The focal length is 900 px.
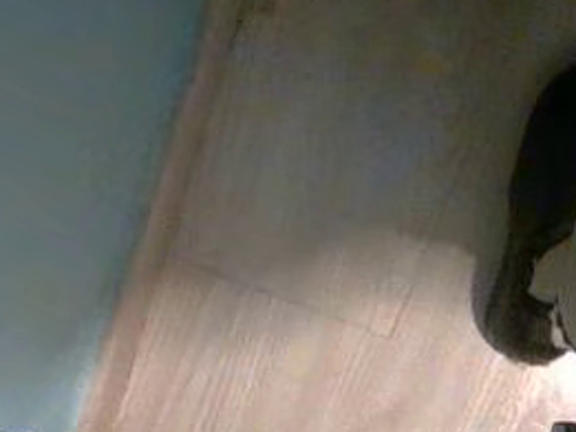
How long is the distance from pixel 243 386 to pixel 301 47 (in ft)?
0.827

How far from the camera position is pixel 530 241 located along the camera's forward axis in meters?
0.609

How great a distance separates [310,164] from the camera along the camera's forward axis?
2.146 feet

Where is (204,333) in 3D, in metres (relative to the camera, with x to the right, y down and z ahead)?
(-0.064, 0.090, 0.675)

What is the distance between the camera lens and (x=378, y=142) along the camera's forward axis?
64.6 cm

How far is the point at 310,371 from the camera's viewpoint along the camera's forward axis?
662 millimetres

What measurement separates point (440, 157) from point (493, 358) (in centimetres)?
15.2

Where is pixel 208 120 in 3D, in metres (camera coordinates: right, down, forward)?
(-0.059, -0.069, 0.666)

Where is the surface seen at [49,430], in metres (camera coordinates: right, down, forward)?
(-0.154, 0.138, 0.560)

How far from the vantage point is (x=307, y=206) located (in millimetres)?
657

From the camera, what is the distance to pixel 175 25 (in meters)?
0.535

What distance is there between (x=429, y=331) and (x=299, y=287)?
0.326 feet

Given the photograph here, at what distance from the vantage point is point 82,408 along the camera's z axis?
632 millimetres

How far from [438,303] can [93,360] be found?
24.9cm

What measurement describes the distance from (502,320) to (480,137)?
0.128m

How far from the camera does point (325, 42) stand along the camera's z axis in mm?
656

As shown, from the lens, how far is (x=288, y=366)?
66.4 centimetres

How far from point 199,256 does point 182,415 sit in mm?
123
